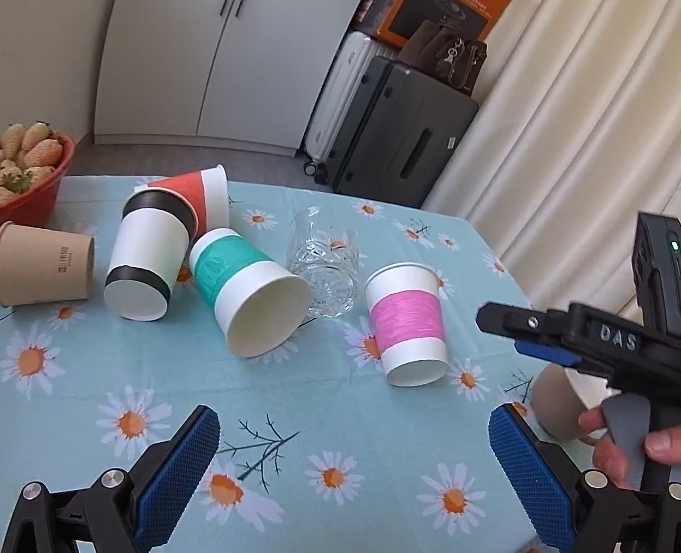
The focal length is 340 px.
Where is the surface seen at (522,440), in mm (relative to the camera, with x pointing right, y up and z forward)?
(53, -47, 79)

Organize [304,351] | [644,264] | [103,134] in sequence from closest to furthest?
[644,264], [304,351], [103,134]

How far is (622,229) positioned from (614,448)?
839 millimetres

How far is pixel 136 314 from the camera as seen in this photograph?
0.229 metres

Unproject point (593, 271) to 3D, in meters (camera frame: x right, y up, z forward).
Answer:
(0.693, 0.035, 0.739)

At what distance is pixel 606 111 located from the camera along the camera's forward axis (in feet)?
2.195

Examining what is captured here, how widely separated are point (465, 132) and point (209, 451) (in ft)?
4.401

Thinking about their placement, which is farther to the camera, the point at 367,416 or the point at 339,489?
the point at 367,416

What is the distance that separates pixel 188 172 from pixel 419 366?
1.269 m

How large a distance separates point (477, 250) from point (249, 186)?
0.386 m

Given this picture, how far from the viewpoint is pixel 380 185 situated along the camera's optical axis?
1.249 metres

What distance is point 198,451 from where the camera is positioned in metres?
0.088

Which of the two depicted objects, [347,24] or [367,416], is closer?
[367,416]

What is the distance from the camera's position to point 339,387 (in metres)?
0.262

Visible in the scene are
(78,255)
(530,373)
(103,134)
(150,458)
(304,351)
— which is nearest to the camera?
(150,458)

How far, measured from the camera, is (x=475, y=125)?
43.81 inches

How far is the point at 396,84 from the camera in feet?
3.302

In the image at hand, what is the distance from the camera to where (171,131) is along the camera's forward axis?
1293mm

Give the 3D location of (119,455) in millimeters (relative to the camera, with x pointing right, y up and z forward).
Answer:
(-143, -107, 158)

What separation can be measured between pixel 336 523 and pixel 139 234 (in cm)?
24.8

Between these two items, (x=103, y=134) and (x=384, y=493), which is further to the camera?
(x=103, y=134)

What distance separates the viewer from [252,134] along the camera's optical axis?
1.451 metres

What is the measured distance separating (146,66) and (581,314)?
1.577m
